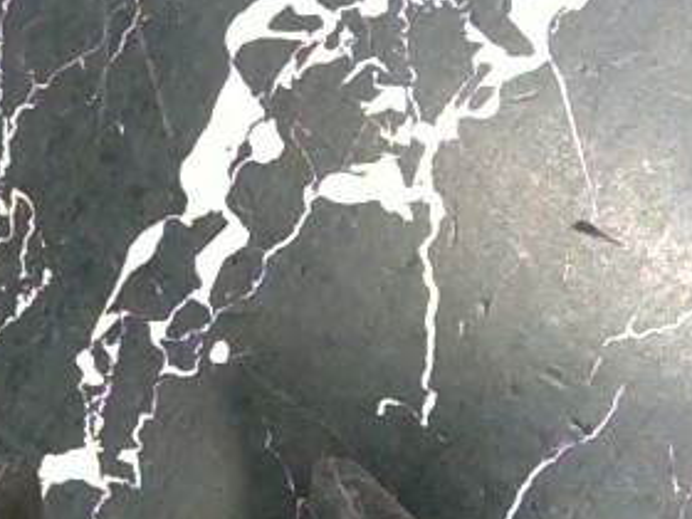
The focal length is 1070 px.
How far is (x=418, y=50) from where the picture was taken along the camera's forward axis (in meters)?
0.217

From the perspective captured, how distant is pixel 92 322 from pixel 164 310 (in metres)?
0.016

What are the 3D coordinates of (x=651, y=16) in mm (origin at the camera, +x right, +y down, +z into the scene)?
(56, -45, 211)

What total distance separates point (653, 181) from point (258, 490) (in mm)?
96

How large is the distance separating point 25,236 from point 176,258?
0.034 meters

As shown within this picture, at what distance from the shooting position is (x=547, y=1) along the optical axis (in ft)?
0.703

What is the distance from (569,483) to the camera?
0.205m

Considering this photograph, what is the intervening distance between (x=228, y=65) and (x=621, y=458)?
0.109 meters

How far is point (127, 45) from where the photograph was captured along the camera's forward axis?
225 millimetres

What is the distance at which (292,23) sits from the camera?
22.0 cm

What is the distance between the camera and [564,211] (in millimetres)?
210

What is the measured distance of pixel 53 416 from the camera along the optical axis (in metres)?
0.220

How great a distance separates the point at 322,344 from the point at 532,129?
57mm

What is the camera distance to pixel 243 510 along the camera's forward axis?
0.213 m

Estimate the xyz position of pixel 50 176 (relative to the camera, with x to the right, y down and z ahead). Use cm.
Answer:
(-6.3, -1.8, 22.5)

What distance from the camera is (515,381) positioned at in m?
0.208

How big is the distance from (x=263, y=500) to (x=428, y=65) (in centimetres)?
9.2

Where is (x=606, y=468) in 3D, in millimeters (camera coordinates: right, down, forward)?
(48, 39, 205)
